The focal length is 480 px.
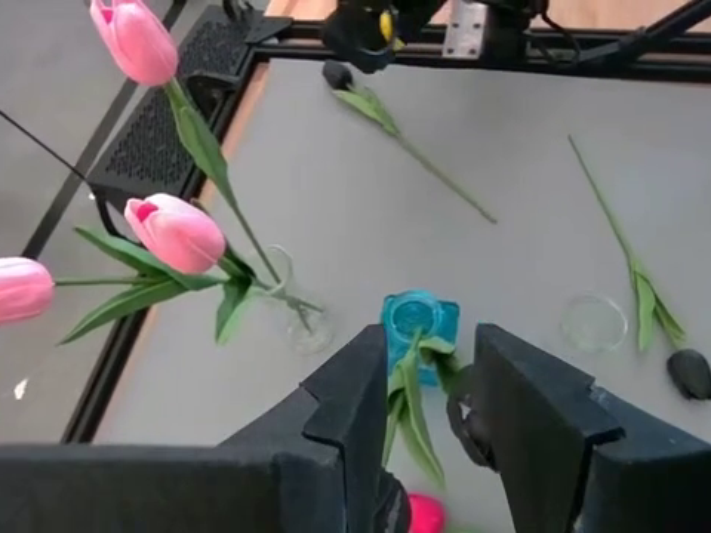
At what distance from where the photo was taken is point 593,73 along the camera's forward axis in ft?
2.02

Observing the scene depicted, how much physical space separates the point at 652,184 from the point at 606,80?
0.554ft

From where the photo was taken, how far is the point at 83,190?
1.87m

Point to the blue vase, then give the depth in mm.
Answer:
(421, 317), 376 mm

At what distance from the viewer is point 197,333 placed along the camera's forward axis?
541 mm

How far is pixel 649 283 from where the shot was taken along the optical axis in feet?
1.51

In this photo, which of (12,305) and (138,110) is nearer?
(12,305)

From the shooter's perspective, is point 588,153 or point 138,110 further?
point 138,110

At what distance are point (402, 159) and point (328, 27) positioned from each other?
0.21m

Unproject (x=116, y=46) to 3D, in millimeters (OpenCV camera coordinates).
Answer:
(-122, -113, 254)

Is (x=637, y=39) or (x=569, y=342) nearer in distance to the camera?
(x=569, y=342)

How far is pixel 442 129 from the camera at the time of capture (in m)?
0.61

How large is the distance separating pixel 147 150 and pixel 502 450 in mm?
1141

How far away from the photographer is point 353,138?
0.63m

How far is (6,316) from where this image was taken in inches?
9.60

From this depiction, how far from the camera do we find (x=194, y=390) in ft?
1.68

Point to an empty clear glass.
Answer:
(594, 322)

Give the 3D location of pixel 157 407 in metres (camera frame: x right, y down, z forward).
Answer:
(-0.204, 0.147, 0.509)

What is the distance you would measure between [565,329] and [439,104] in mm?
338
